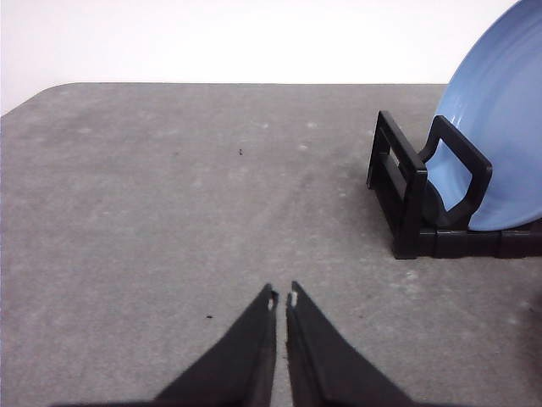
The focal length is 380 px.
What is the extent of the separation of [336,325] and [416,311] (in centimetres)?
5.7

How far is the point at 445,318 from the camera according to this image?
0.258 m

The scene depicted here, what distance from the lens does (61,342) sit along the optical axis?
0.782 feet

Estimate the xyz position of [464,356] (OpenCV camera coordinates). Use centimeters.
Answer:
(11.0, 9.3, 23.4)

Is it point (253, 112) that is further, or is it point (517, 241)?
point (253, 112)

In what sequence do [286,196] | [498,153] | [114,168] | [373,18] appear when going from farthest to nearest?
[373,18]
[114,168]
[286,196]
[498,153]

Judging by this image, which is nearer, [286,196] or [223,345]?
[223,345]

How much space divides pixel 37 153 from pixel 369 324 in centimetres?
42.3

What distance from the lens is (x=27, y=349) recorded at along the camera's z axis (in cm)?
23.3

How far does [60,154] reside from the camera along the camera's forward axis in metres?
0.451

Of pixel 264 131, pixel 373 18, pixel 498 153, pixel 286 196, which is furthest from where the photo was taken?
pixel 373 18

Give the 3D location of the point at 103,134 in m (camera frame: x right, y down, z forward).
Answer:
(-0.232, -0.089, 0.503)

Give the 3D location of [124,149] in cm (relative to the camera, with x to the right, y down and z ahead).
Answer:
(-18.9, -6.4, 46.4)

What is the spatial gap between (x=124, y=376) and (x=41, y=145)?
1.204ft

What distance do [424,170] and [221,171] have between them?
0.228 meters

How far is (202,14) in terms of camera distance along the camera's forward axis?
627mm

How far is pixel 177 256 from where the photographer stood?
0.306 m

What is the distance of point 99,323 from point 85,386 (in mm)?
44

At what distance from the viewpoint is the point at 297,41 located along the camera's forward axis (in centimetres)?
65.3

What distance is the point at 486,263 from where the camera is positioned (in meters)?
0.305

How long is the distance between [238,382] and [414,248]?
257mm

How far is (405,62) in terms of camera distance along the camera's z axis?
0.675 m

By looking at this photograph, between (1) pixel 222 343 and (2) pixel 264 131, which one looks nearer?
(1) pixel 222 343
